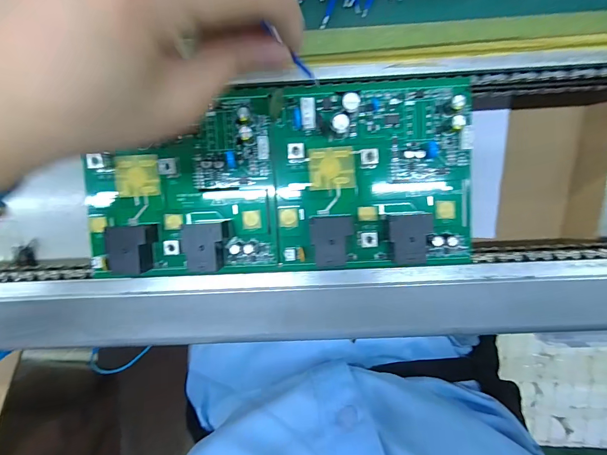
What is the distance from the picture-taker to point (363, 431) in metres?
0.196

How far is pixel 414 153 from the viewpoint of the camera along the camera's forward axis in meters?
0.222

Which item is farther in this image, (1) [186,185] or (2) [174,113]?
(1) [186,185]

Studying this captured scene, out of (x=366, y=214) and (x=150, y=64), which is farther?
(x=366, y=214)

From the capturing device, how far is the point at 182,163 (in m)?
0.232

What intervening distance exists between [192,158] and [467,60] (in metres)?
0.190

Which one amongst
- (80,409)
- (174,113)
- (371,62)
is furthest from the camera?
(80,409)

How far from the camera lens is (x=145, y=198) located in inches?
9.28

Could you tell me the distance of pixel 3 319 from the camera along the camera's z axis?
0.704 feet

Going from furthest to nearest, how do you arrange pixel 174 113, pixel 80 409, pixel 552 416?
1. pixel 552 416
2. pixel 80 409
3. pixel 174 113

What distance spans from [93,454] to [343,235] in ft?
1.544

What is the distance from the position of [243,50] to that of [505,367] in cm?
81.3

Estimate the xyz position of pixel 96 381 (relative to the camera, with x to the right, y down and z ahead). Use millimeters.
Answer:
(-275, 204, 451)

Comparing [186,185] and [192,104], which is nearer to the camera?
[192,104]

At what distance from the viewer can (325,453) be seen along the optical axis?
0.193 meters

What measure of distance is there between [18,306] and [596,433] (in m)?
1.052

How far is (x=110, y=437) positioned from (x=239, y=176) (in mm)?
470

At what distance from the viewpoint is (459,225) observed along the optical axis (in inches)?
9.04

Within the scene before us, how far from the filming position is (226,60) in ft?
0.435

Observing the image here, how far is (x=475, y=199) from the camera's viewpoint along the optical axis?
1.097 ft

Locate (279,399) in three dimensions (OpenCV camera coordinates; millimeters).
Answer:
(-16, 115, 226)

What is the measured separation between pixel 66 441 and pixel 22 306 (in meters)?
0.277

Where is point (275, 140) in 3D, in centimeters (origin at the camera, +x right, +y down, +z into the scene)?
(-1.9, -5.9, 22.7)
